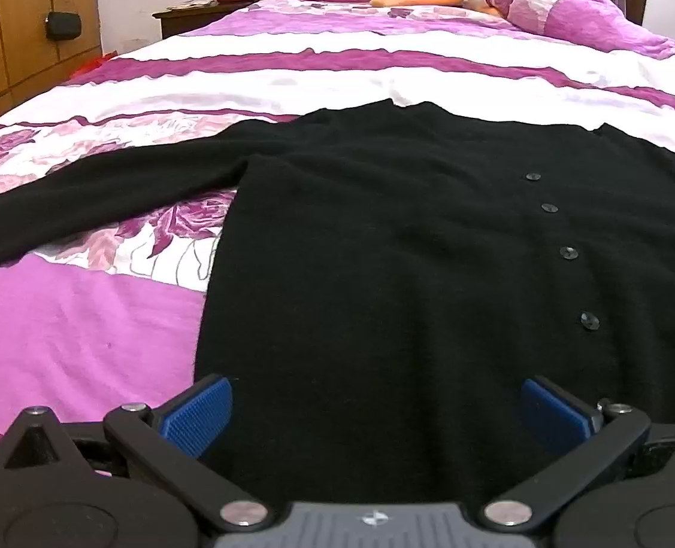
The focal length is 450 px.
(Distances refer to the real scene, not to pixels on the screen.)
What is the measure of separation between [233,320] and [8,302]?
17.1cm

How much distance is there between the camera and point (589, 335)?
0.679 ft

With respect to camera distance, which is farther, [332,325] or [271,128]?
[271,128]

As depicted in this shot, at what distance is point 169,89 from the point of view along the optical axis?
53.1 centimetres

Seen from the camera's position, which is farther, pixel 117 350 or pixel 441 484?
pixel 117 350

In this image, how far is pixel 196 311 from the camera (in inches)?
9.08

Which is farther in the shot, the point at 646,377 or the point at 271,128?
the point at 271,128

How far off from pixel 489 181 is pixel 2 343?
35.9 cm

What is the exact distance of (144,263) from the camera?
25.8cm

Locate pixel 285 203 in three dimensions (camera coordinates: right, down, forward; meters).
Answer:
(-0.034, -0.046, 0.290)

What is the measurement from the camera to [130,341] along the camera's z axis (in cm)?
21.6

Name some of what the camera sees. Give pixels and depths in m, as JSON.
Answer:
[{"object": "bedspread", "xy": [353, 74], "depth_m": 0.544}, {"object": "bed", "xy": [78, 331], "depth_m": 0.222}, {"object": "black cardigan", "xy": [408, 258], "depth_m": 0.253}, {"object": "folded purple quilt", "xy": [575, 14], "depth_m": 0.922}]

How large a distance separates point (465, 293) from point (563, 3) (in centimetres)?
116.3

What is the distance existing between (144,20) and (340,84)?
235.8cm

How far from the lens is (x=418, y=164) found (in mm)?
347

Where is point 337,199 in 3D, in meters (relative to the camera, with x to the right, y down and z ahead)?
(0.000, -0.051, 0.303)

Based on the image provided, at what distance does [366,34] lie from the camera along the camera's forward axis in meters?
0.896

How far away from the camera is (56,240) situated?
28.7cm
